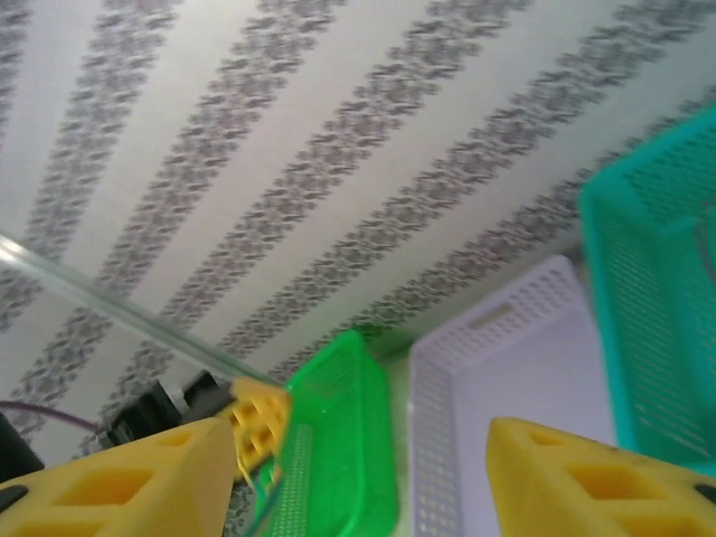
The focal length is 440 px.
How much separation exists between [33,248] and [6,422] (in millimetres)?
686

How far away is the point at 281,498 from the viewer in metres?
0.747

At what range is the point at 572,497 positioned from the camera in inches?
2.39

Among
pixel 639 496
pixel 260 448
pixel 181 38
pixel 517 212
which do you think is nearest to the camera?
pixel 639 496

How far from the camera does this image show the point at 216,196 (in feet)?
2.171

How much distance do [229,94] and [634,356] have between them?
0.523 metres

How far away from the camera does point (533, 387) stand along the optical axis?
54.6 centimetres

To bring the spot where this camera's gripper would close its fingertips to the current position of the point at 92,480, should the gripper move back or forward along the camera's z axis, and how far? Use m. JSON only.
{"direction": "back", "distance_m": 0.023}

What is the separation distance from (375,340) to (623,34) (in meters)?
0.606

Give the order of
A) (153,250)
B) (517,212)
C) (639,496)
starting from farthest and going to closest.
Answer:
1. (153,250)
2. (517,212)
3. (639,496)

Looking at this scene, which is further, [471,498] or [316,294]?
[316,294]

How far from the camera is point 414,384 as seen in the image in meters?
0.606

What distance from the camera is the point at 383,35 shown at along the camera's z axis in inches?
18.44

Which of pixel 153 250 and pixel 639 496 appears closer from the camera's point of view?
pixel 639 496

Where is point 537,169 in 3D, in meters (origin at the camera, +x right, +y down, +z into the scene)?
(0.224, -0.130, 0.549)

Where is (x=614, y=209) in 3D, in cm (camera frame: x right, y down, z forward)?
(29.6, -7.3, 50.4)

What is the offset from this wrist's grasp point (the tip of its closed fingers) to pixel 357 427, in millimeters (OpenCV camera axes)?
(-2, 182, 526)

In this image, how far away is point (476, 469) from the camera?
544 mm

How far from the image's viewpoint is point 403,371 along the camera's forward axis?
0.782 m

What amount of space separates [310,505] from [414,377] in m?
0.339

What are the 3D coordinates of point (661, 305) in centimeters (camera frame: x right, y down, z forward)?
(31.3, 3.4, 44.9)

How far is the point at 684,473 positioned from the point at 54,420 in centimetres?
90.3

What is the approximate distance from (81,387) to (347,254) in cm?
54.3

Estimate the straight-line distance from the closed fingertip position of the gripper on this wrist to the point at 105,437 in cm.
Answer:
22.1

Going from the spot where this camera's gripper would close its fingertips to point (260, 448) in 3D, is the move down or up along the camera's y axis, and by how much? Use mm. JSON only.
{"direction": "down", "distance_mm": 75}

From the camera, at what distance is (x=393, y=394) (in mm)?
767
